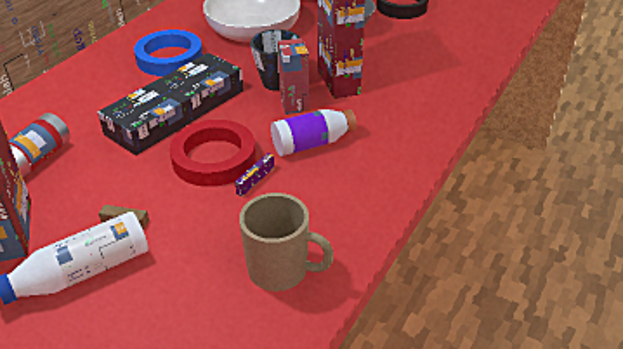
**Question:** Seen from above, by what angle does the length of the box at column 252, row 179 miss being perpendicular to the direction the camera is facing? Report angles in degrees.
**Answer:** 56

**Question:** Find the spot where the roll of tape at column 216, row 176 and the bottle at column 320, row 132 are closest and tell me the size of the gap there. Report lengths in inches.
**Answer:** 1.0

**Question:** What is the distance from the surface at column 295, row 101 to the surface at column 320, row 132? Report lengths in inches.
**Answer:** 3.8

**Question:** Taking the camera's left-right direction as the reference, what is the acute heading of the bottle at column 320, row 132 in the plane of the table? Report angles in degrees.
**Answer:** 23

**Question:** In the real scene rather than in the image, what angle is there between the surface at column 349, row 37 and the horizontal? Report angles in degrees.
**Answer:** 90

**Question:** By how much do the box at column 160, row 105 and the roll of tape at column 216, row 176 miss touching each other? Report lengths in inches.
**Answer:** 1.1

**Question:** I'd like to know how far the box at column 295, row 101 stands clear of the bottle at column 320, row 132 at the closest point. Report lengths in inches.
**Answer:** 1.9

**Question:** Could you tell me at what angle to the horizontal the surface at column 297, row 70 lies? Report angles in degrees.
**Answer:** 90

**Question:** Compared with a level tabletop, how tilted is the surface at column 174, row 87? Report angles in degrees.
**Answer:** 0

